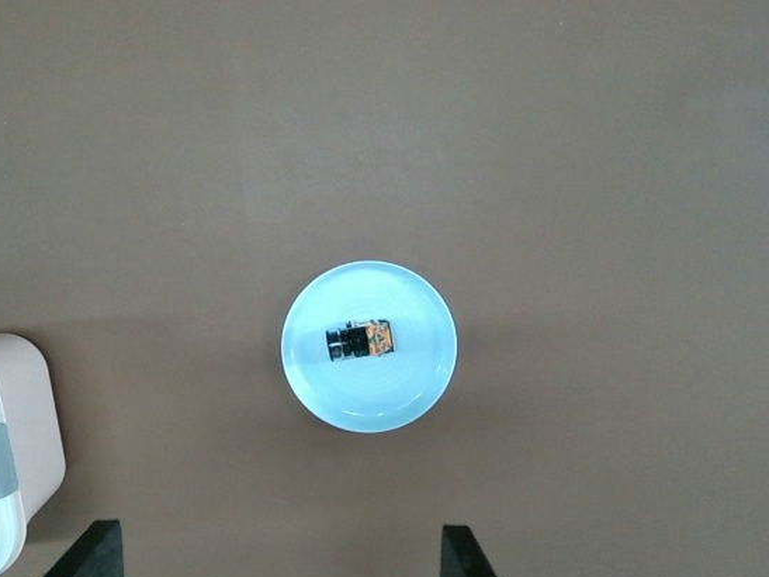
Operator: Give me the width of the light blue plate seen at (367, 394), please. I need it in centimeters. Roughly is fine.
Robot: About 19 cm
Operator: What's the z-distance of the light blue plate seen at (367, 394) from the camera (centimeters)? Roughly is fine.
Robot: About 60 cm
